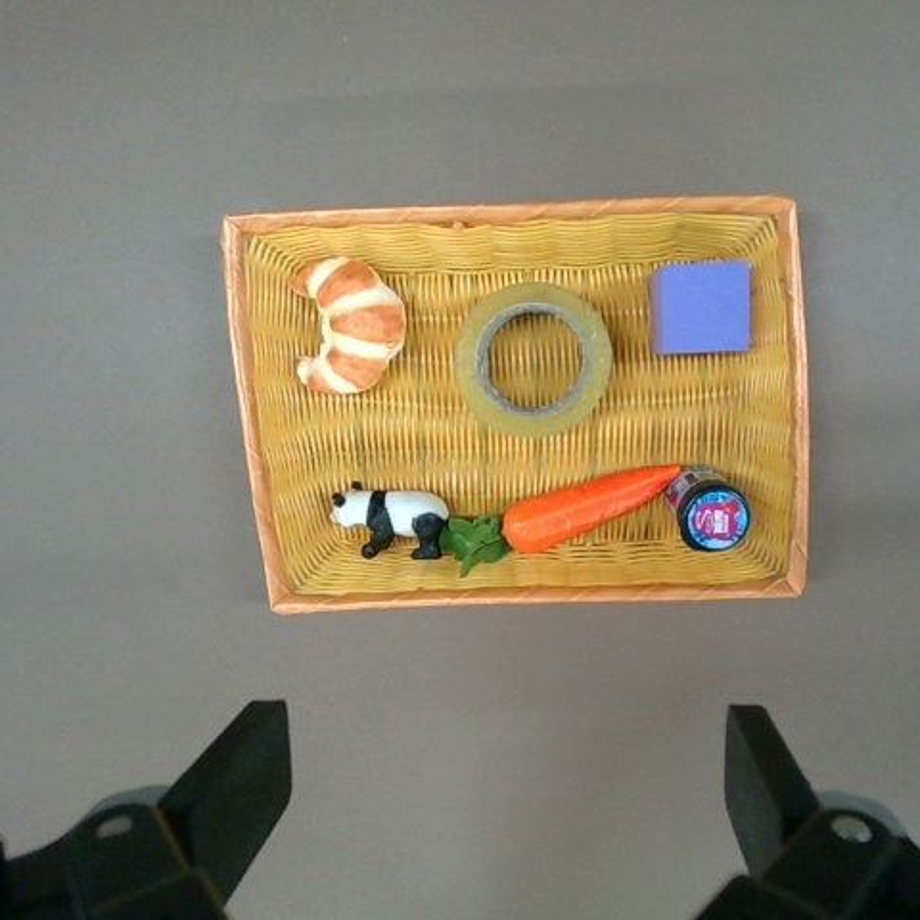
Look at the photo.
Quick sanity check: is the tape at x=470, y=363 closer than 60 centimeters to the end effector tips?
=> Yep.
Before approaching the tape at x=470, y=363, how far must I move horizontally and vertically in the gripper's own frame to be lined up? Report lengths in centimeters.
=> Move 5.1 centimeters left and 10.5 centimeters up.
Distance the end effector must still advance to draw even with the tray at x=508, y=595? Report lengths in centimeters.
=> 37.9 centimeters more.
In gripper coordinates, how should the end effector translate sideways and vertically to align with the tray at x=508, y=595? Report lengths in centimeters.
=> You'd move 2.4 centimeters left and 6.5 centimeters down.
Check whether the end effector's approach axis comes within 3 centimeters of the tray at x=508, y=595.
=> Nope.
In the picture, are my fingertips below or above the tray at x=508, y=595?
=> The fingertips appear below the tray at x=508, y=595 in the picture.
